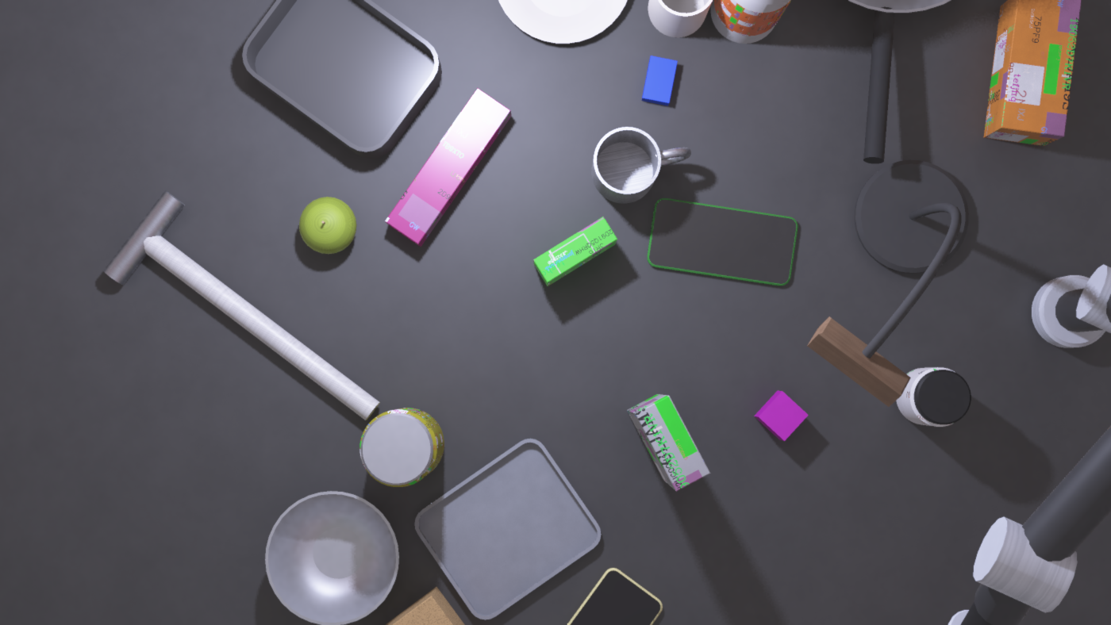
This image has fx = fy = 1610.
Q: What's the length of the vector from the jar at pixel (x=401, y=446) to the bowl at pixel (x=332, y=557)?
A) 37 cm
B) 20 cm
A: B
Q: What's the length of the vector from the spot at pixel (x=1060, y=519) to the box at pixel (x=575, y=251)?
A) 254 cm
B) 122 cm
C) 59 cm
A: C
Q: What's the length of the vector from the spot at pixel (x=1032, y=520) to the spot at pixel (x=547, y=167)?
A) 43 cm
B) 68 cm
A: B
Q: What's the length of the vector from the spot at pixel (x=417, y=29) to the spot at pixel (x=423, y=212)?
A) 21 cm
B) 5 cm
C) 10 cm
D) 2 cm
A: A
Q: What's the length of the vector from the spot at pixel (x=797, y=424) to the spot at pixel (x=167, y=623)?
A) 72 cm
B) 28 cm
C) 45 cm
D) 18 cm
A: A
